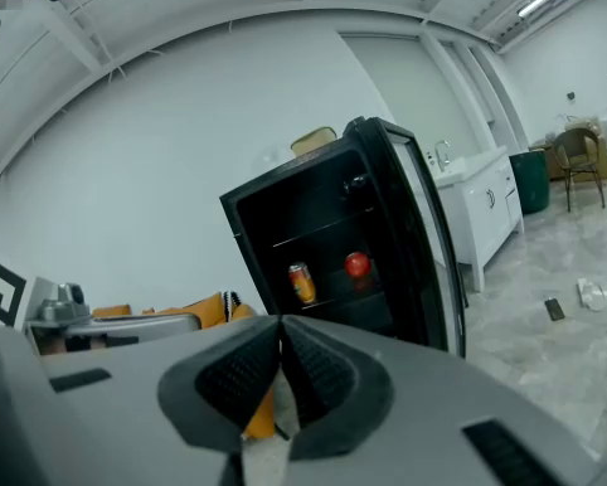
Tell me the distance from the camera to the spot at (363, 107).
About 124.0 centimetres.
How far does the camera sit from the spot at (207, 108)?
About 100.7 centimetres.
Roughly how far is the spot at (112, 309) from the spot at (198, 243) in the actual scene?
About 84.2 centimetres.
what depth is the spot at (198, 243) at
About 106.9 centimetres.
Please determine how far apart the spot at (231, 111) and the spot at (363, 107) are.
About 100.3 centimetres.
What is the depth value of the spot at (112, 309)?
About 92.3 centimetres.
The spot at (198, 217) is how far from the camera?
About 105.7 centimetres.
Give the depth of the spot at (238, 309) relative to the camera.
About 109.1 centimetres.
